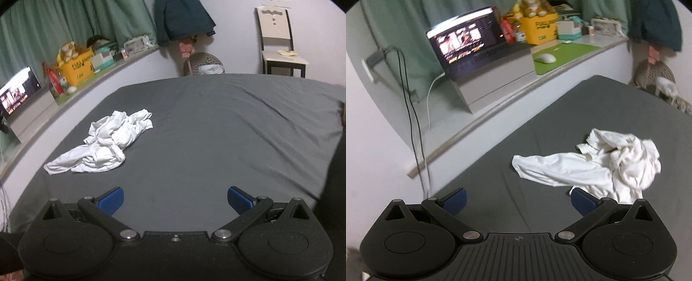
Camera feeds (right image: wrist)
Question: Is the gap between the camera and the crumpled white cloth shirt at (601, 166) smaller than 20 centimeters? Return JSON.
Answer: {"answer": false}

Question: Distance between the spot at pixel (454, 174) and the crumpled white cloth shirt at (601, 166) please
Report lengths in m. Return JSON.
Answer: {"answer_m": 0.491}

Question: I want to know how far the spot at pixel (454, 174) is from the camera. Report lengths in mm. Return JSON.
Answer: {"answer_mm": 553}

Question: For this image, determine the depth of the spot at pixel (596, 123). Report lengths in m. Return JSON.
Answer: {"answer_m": 0.567}

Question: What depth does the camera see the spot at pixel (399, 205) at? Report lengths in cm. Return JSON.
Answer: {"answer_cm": 7.6}

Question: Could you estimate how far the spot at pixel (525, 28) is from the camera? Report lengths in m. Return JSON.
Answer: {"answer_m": 0.808}

